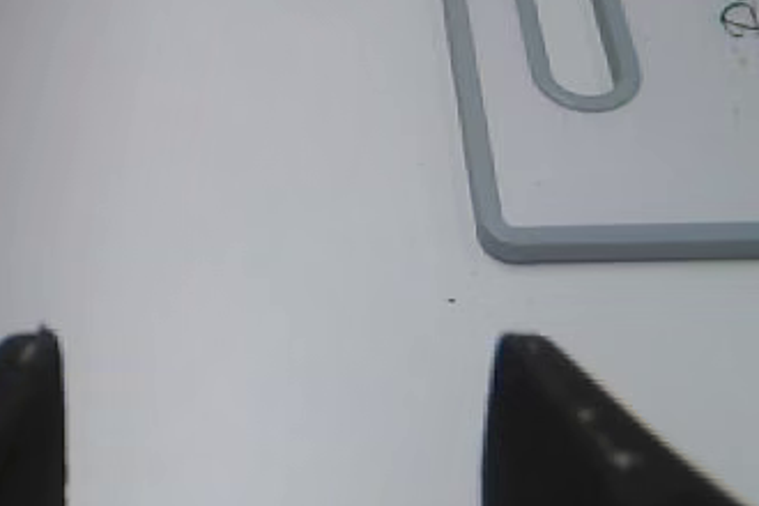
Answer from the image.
The cutting board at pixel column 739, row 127 sits thirty-four centimetres from the gripper's fingertips.
